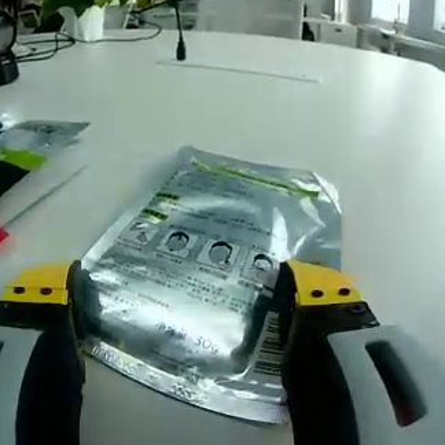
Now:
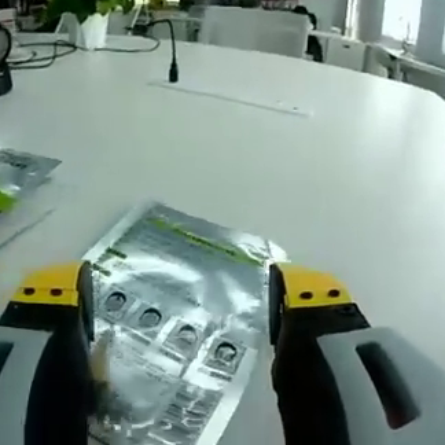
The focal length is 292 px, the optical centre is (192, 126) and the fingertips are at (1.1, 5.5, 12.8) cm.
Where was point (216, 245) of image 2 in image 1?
[267, 180]
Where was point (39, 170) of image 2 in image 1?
[66, 134]
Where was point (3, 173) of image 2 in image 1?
[28, 139]
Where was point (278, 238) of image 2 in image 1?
[322, 174]
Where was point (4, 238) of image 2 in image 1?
[35, 197]
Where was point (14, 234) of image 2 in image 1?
[45, 193]
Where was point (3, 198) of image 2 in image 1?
[33, 158]
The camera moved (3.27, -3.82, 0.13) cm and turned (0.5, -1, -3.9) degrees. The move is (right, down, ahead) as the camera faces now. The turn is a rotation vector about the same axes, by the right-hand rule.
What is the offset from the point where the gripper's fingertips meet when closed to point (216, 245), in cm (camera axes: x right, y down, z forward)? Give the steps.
In image 1: (267, 180)
Lens distortion: too large to triangulate
Estimated depth ≈ 18.2 cm
Right of the camera ≈ 1.6 cm
Down from the camera ≈ 7.9 cm
Offset = (right, down, depth) - fingertips = (1.6, 7.9, 18.2) - (1.1, 5.5, 12.8) = (0.5, 2.4, 5.4) cm
Between the fingers? no
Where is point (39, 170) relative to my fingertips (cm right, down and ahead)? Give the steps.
In image 1: (66, 134)
Lens distortion: too large to triangulate
Estimated depth ≈ 22.7 cm
Right of the camera ≈ -13.4 cm
Down from the camera ≈ 3.9 cm
Offset = (right, down, depth) - fingertips = (-13.4, 3.9, 22.7) - (1.1, 5.5, 12.8) = (-14.5, -1.6, 9.9) cm
Between the fingers? no
